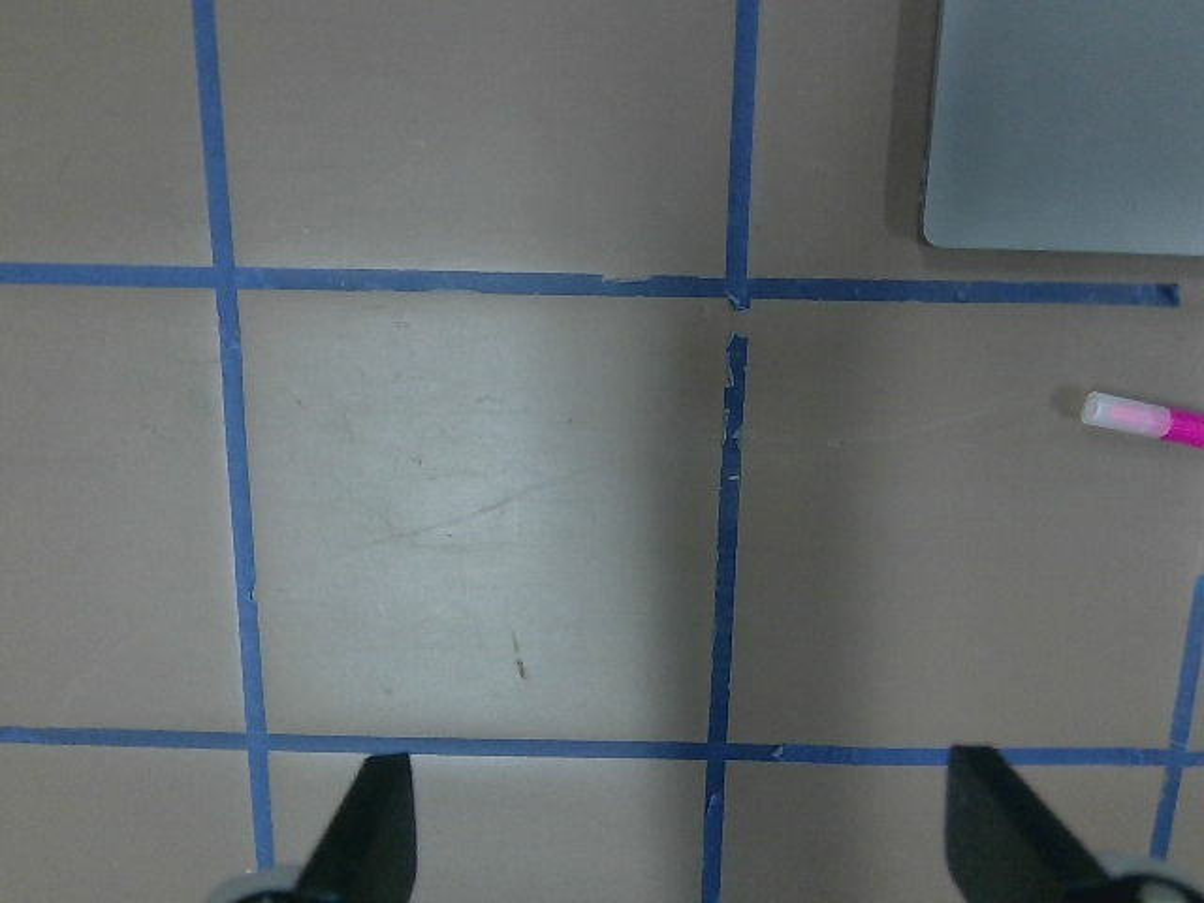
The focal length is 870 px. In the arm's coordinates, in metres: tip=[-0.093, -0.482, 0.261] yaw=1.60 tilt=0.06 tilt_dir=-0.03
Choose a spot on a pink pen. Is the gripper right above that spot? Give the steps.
Pink pen: pixel (1110, 412)
Going straight down, the gripper lands at: (637, 478)
Offset right in the picture ~ 0.223 m
Offset up in the picture ~ 0.029 m
Picture right, in the arm's axes = (cos(yaw), sin(yaw)) = (cos(1.60), sin(1.60)) = (-0.029, 1.000)
Picture up, in the arm's axes = (-sin(yaw), cos(yaw)) = (-1.000, -0.029)
Move = offset right * picture right + offset up * picture up = 0.223 * (-0.029, 1.000) + 0.029 * (-1.000, -0.029) = (-0.035, 0.222) m
Target = tip + move = (-0.093, -0.482) + (-0.035, 0.222) = (-0.128, -0.260) m
Distance to move = sqrt((-0.035)**2 + 0.222**2) = 0.225 m
Lined up (within 0.02 m)? 0.225 >= 0.02, so no
